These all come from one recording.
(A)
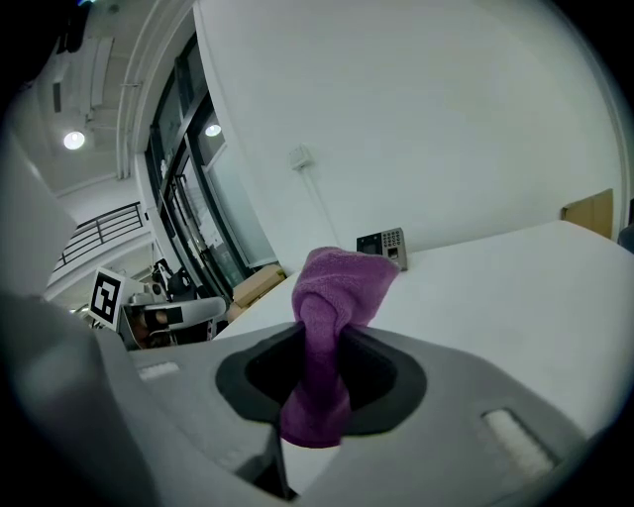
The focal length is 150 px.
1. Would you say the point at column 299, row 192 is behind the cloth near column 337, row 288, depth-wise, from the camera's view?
yes
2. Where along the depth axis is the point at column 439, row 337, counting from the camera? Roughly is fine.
around 183 mm
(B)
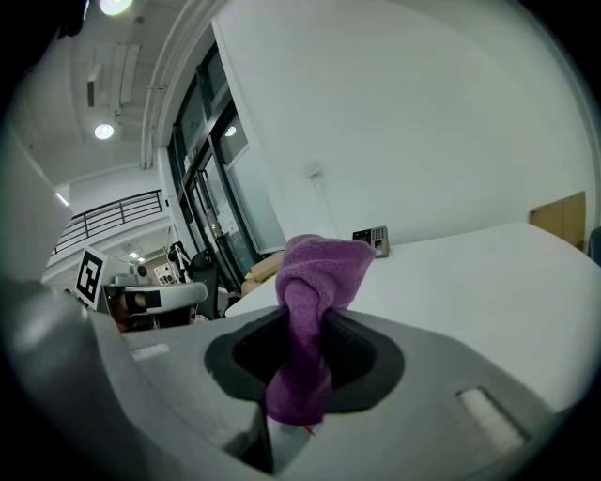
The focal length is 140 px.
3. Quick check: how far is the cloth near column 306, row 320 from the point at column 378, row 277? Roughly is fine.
around 413 mm
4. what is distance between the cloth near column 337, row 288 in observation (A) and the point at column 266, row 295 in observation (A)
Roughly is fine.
around 638 mm
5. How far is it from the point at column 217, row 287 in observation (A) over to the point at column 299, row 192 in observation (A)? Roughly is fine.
around 2257 mm
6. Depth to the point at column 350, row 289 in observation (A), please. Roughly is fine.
around 99 mm
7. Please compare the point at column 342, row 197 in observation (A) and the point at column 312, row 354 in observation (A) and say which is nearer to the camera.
the point at column 312, row 354 in observation (A)
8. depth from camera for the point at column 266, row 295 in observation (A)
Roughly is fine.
around 657 mm
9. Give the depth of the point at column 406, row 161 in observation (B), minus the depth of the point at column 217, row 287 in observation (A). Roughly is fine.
-1589 mm
